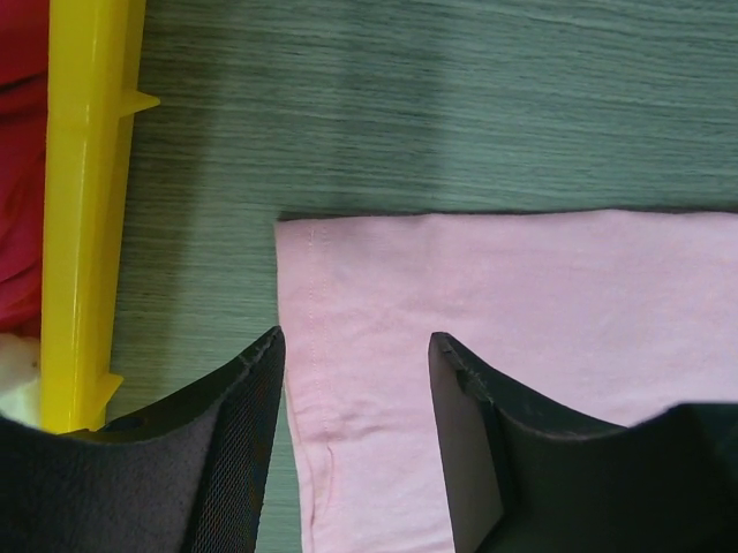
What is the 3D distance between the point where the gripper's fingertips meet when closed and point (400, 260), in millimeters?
55

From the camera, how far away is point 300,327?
0.21m

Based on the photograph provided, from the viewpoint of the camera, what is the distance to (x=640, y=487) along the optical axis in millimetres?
42

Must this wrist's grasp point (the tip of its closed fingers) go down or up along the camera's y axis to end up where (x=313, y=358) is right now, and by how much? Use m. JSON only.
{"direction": "down", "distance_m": 0.020}

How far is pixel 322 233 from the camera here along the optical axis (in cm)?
18.3

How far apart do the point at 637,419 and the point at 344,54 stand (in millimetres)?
240

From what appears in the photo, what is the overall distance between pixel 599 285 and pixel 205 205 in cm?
17.6

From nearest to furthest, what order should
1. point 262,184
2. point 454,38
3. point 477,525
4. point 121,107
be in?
point 477,525
point 121,107
point 454,38
point 262,184

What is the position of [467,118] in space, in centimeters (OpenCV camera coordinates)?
(3.7, -6.1, 17.0)

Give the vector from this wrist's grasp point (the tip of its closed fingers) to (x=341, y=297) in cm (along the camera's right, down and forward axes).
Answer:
(-0.9, -1.0, 5.1)

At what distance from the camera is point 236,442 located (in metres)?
0.09

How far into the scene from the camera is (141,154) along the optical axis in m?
0.17

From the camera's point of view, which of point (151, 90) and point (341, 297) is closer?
point (151, 90)

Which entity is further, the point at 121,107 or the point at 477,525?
the point at 121,107

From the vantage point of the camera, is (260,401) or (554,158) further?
(554,158)

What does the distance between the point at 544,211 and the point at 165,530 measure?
0.575 feet

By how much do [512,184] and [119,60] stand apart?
5.54 inches

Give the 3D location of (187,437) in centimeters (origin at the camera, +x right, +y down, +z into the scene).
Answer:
(-2.6, 2.2, 6.3)

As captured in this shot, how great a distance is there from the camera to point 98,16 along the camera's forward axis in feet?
0.32

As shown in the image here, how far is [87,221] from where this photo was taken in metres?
0.12

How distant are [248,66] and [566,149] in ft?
0.41

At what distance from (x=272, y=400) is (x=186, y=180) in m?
0.10

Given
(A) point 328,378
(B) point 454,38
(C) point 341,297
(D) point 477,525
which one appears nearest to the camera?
(D) point 477,525

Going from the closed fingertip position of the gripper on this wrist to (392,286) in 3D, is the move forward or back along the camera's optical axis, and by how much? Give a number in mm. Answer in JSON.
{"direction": "forward", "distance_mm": 52}

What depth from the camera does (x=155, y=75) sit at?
157 mm

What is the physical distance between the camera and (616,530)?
0.05 m

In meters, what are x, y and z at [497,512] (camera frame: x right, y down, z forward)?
(0.021, 0.038, 0.074)
